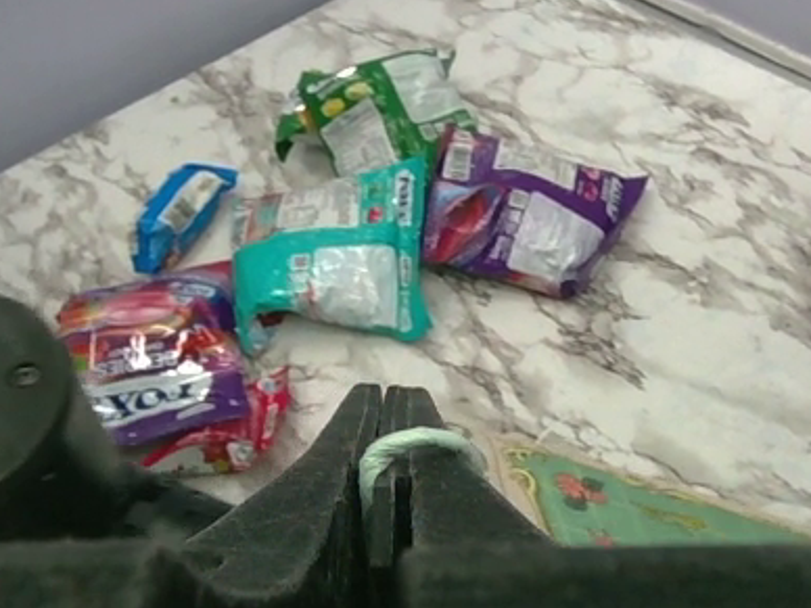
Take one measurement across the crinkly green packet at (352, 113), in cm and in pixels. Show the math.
Physical size ≈ 14.9 cm
Endpoints: (281, 117), (464, 107)
Size in the image = √((464 - 281)² + (117 - 107)²) = 183 px
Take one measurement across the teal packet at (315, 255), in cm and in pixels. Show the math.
Physical size ≈ 13.0 cm
Endpoints: (235, 262), (419, 248)
Size in the image = √((419 - 235)² + (262 - 248)²) = 185 px
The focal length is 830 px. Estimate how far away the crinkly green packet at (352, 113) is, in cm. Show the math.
Distance from the camera = focal length · physical size / size in the image = 830 · 14.9 / 183 = 67.6 cm
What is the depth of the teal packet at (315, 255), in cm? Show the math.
Distance from the camera = focal length · physical size / size in the image = 830 · 13.0 / 185 = 58.3 cm
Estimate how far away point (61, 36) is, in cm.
75.0
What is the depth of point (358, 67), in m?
0.626
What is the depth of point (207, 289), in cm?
58.1
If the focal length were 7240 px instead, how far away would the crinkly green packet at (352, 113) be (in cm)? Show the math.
Distance from the camera = focal length · physical size / size in the image = 7240 · 14.9 / 183 = 589.5 cm
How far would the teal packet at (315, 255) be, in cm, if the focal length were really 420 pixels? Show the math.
Distance from the camera = focal length · physical size / size in the image = 420 · 13.0 / 185 = 29.5 cm
